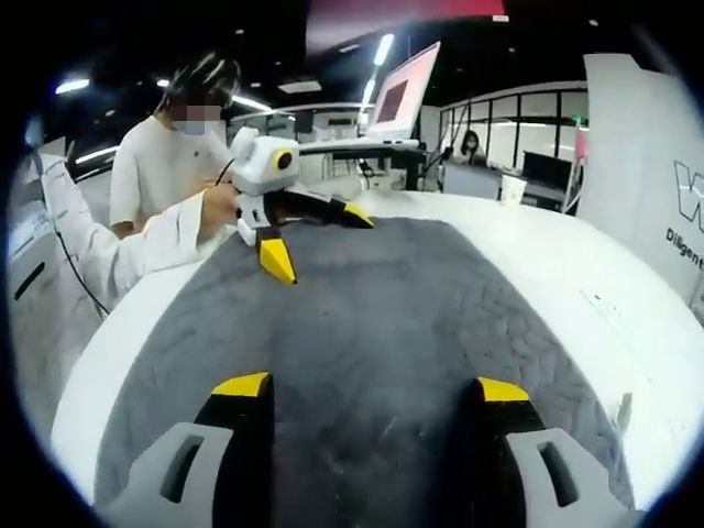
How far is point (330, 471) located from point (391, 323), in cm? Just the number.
10.6

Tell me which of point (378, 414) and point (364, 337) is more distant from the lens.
point (364, 337)

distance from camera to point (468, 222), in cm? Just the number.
37.8

